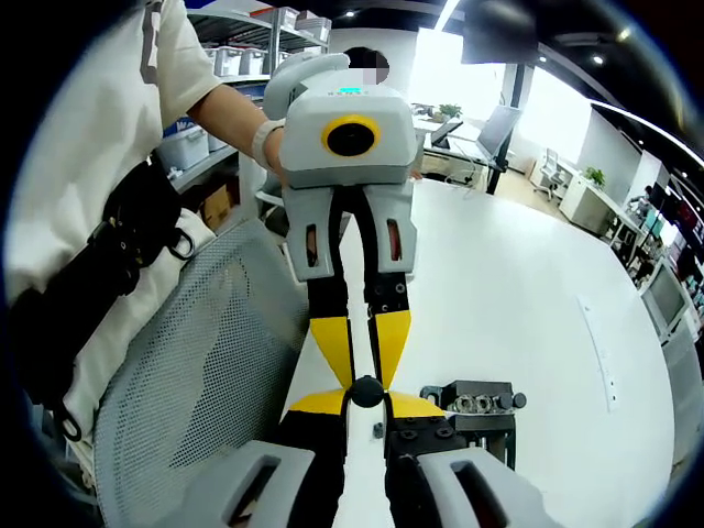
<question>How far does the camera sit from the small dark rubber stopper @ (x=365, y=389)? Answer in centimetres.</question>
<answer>Close to 11.2 cm.</answer>
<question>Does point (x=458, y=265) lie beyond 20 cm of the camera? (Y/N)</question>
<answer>Y</answer>
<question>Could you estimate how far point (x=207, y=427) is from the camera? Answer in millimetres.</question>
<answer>170 mm, roughly.</answer>
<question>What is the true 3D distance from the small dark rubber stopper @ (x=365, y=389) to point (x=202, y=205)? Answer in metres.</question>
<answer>Straight line: 1.580 m.</answer>
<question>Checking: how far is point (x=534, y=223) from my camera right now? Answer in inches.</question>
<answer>24.0 in, roughly.</answer>
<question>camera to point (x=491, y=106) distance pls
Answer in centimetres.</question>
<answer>Looks like 287.3 cm.</answer>
